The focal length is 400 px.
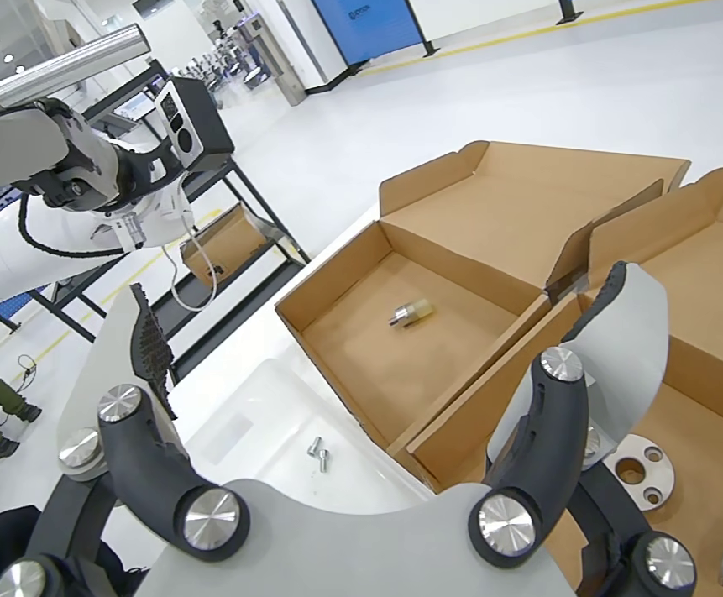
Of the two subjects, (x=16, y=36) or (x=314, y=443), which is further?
(x=16, y=36)

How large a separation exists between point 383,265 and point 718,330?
0.440 metres

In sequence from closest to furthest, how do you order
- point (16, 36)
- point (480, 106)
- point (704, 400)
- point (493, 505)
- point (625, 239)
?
point (493, 505) → point (704, 400) → point (625, 239) → point (480, 106) → point (16, 36)

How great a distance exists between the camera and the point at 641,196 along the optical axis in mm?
391

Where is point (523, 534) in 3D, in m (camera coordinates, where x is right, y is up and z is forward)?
(0.022, -0.032, 0.058)

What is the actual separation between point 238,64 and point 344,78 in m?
1.206

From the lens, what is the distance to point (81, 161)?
28.9cm

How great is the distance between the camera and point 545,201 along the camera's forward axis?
51.4cm

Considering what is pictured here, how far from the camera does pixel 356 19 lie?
3581 millimetres

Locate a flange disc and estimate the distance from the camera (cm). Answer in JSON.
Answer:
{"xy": [646, 469], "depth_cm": 29.8}

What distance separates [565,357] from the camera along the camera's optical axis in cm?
7.9

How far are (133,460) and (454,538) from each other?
0.170ft

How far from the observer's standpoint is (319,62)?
370.6 cm

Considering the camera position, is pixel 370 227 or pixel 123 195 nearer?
pixel 123 195

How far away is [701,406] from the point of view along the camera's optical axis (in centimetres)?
31.5

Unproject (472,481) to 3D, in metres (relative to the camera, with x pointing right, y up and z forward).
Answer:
(0.094, -0.158, 0.374)

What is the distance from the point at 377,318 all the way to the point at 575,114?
5.772ft

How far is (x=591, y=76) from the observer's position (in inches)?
73.85
